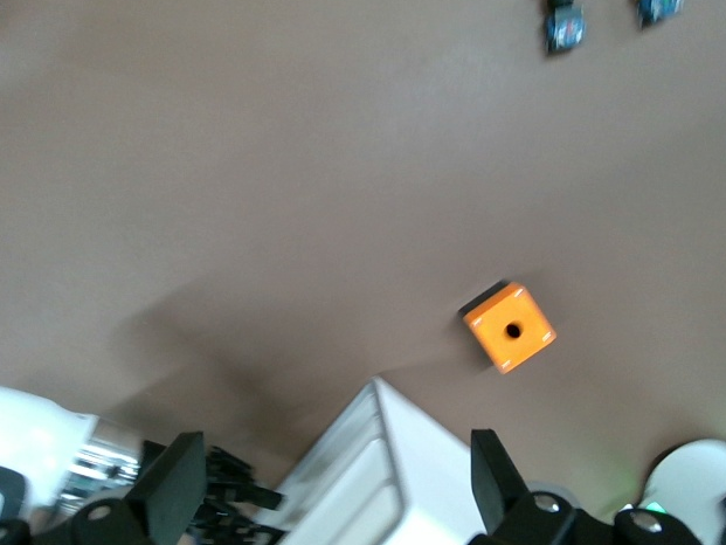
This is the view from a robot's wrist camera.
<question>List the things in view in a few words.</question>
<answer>Block, two small blue items, white ridged object, black gripper parts, white rounded objects, plain surface.</answer>
<question>the spot at x=377, y=483 further from lens than the surface at x=414, y=18
Write 1 for yes and 0 for no.</question>
<answer>0</answer>
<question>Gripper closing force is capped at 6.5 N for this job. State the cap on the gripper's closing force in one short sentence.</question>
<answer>The closing force is capped at 6.5 N.</answer>
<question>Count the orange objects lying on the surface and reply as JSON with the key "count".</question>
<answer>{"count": 1}</answer>
<question>Find the distance between the surface at x=705, y=204 and the camera. Roughly is fine. Say it as you would aloud.</question>
<answer>Fifty-seven centimetres</answer>
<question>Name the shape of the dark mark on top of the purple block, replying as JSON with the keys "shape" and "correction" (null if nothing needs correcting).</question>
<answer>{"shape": "round", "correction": "The block is orange, not purple."}</answer>
